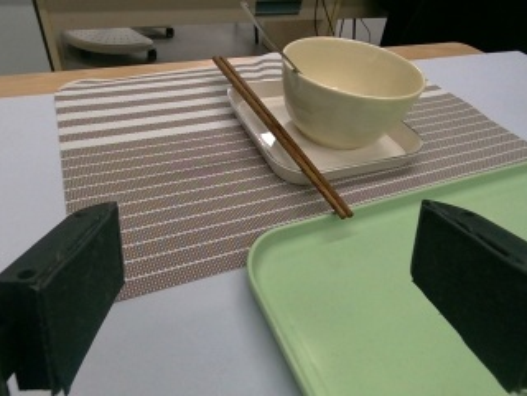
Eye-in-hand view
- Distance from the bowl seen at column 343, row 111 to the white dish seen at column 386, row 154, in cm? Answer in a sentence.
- The white dish seen at column 386, row 154 and the bowl seen at column 343, row 111 sit about 8.0 cm from each other.
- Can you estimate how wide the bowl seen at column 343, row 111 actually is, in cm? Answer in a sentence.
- The real width of the bowl seen at column 343, row 111 is roughly 10.3 cm.
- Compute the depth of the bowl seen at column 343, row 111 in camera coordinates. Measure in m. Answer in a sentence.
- From the lens, the bowl seen at column 343, row 111 is about 0.269 m away.
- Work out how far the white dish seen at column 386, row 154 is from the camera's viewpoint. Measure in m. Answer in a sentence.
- The white dish seen at column 386, row 154 lies at roughly 0.320 m from the camera.
